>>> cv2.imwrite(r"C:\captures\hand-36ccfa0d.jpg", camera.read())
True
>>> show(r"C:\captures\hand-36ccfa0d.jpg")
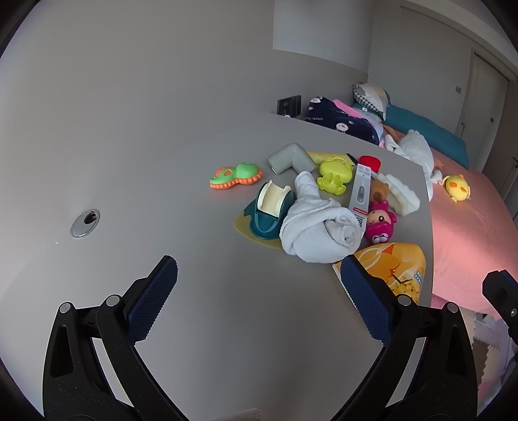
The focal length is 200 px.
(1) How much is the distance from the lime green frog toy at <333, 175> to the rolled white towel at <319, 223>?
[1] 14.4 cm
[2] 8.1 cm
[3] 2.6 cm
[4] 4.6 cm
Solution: 1
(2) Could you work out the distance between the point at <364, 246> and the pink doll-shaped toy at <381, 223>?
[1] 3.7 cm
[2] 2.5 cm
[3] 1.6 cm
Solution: 1
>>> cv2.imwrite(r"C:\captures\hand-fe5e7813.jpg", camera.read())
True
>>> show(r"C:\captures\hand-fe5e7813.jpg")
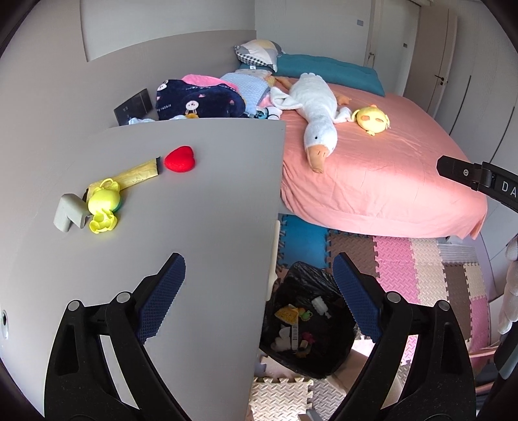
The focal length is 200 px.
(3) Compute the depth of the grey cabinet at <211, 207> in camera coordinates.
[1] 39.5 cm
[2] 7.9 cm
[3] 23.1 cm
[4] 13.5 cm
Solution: 3
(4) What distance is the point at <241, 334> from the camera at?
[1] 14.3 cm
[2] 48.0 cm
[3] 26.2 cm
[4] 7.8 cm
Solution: 1
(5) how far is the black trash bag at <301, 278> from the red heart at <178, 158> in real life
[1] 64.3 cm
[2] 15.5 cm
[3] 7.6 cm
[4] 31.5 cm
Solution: 1
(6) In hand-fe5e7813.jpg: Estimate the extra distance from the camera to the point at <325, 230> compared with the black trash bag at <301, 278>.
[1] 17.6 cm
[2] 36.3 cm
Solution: 2
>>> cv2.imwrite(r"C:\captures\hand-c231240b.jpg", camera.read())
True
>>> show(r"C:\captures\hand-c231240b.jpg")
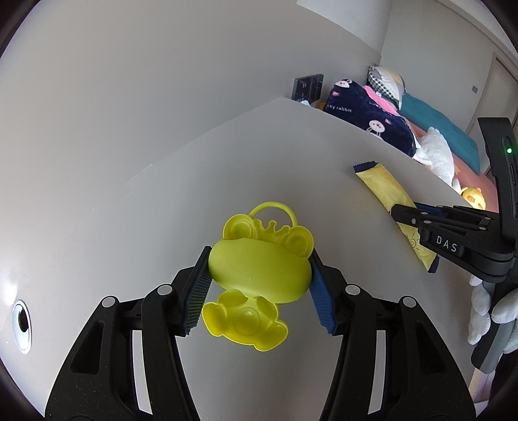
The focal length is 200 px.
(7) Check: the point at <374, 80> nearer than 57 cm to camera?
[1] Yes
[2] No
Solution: 2
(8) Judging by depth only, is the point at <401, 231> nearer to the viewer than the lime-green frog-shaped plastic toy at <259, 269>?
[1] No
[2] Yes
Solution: 1
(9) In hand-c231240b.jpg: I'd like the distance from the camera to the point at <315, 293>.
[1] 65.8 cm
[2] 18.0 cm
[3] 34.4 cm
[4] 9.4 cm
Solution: 4
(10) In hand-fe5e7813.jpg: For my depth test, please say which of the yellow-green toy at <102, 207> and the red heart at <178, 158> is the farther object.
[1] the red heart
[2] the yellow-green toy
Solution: 1
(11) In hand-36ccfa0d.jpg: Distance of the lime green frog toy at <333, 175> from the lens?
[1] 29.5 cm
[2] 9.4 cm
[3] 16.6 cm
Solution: 1
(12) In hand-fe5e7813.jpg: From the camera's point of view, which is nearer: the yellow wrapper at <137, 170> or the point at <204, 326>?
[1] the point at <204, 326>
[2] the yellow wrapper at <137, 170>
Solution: 1
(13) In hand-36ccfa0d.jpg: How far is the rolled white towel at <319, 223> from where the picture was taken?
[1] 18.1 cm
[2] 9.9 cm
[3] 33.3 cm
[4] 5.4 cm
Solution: 1
